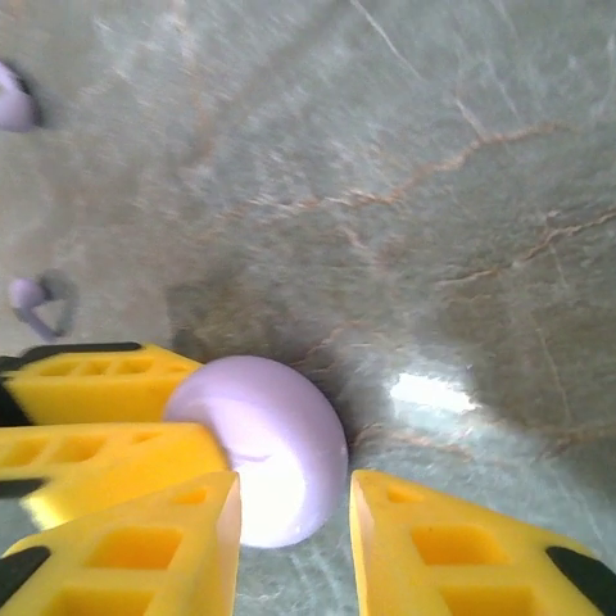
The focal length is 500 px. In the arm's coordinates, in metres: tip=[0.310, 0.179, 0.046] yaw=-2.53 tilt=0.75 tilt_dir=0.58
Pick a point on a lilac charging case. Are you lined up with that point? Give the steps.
Lilac charging case: pixel (279, 430)
Where the gripper would land, going straight down: (390, 415)
Error right in the image ≈ -0.015 m
Error up in the image ≈ 0.000 m
Image right, in the arm's axes = (cos(yaw), sin(yaw)) = (cos(-2.53), sin(-2.53)) = (-0.819, -0.574)
Image up, in the arm's axes = (-sin(yaw), cos(yaw)) = (0.574, -0.819)
Move = error right · image right + error up · image up = -0.015 · (-0.819, -0.574) + 0.000 · (0.574, -0.819) = (0.012, 0.009) m
Goal = tip + move = (0.310, 0.179) + (0.012, 0.009) = (0.322, 0.188) m
Distance to move = √(0.012² + 0.009²) = 0.015 m
Lined up (within 0.02 m)? 0.015 < 0.02, so yes
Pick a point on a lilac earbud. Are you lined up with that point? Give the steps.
Lilac earbud: pixel (10, 112)
Where the gripper would land, going straight down: (390, 415)
Error right in the image ≈ -0.148 m
Error up in the image ≈ 0.060 m
Image right, in the arm's axes = (cos(yaw), sin(yaw)) = (cos(-2.53), sin(-2.53)) = (-0.819, -0.574)
Image up, in the arm's axes = (-sin(yaw), cos(yaw)) = (0.574, -0.819)
Move = error right · image right + error up · image up = -0.148 · (-0.819, -0.574) + 0.060 · (0.574, -0.819) = (0.156, 0.036) m
Goal = tip + move = (0.310, 0.179) + (0.156, 0.036) = (0.466, 0.215) m
Distance to move = √(0.156² + 0.036²) = 0.160 m
Lined up (within 0.02 m)? 0.160 ≥ 0.02, so no
